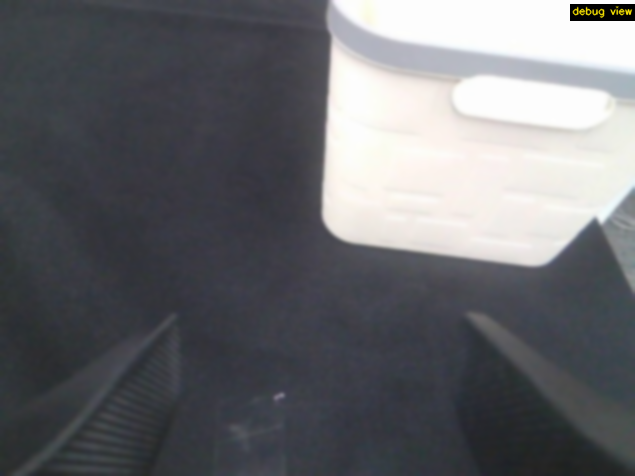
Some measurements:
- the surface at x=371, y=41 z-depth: 10.8 in.
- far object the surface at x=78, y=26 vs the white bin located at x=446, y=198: The surface at x=78, y=26.
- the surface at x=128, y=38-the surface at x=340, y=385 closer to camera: The surface at x=340, y=385.
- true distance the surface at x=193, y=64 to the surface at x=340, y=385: 15.8 in.
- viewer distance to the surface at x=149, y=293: 15.2 in.
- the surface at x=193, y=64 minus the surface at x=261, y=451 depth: 9.9 in.
